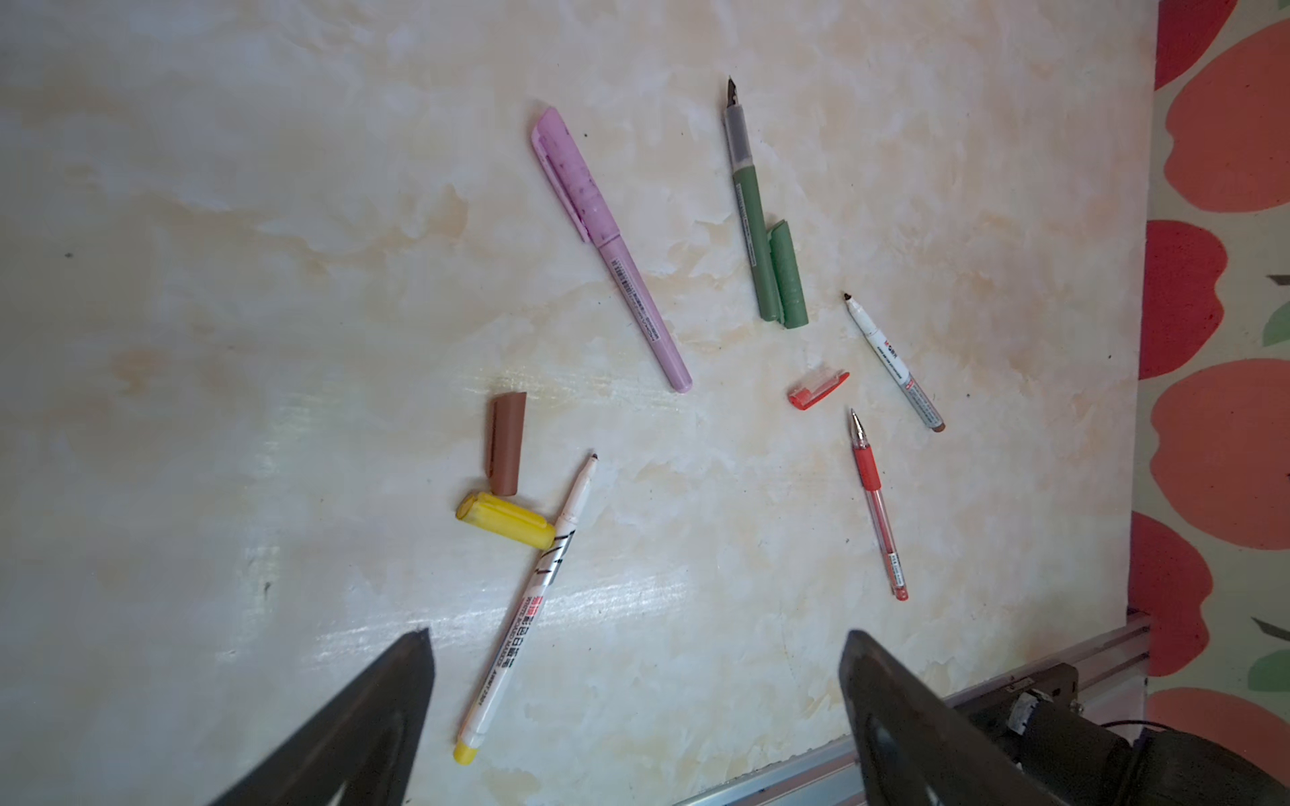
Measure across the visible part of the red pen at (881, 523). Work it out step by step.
Actual size ≈ 13.9 cm
Edge pixels: (852, 410), (901, 600)
Size in the image = √((901 - 852)² + (600 - 410)²) = 196 px
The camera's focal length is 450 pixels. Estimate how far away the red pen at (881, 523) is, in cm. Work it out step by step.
Distance from the camera = focal length · actual size / size in the image = 450 · 13.9 / 196 = 31.9 cm
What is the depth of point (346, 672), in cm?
17.6
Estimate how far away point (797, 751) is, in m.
0.285
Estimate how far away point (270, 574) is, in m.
0.165
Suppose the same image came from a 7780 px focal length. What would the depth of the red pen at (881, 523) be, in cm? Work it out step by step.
Distance from the camera = focal length · actual size / size in the image = 7780 · 13.9 / 196 = 551.7 cm
